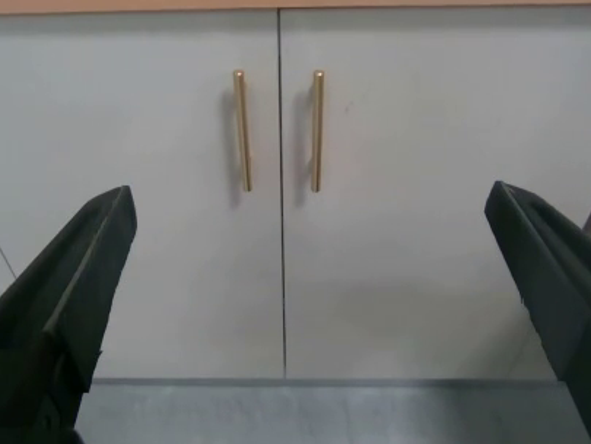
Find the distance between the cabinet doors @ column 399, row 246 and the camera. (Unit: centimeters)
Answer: Approximately 66.6 cm
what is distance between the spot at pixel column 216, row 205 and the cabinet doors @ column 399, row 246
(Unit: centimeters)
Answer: Approximately 25.5 cm
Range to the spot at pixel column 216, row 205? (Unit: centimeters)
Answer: Approximately 61.4 cm
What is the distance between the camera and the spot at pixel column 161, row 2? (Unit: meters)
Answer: Approximately 0.440 m
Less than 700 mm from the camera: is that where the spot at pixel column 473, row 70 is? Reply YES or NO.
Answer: YES
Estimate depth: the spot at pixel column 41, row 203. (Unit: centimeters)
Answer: Approximately 60.9 cm
